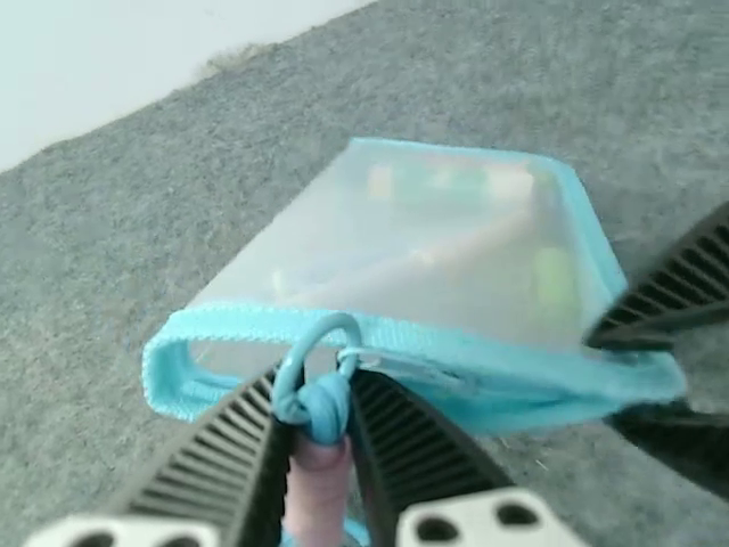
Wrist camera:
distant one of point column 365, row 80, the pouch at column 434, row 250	point column 365, row 80
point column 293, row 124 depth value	12.8 inches
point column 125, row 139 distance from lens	14.1 inches
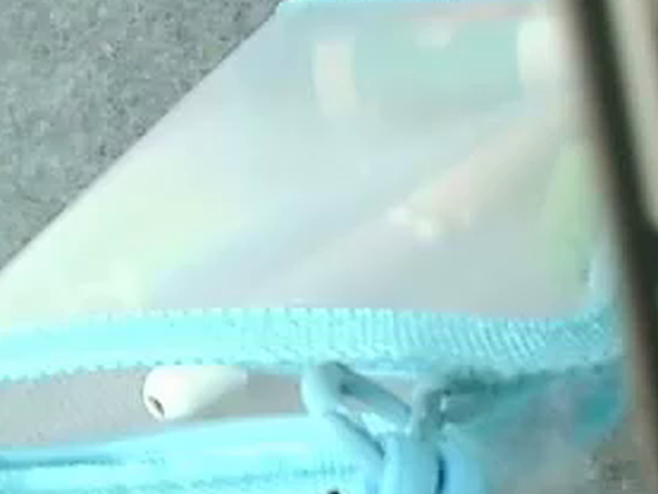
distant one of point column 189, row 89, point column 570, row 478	point column 189, row 89
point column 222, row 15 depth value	14.4 inches
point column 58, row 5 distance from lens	15.7 inches
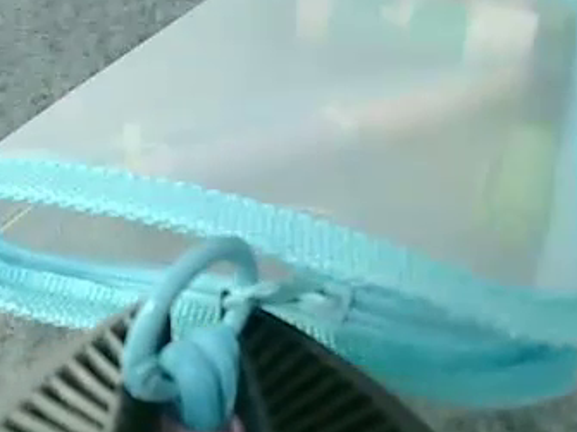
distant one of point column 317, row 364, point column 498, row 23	point column 498, row 23
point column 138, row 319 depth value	4.7 inches
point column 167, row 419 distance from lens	4.6 inches
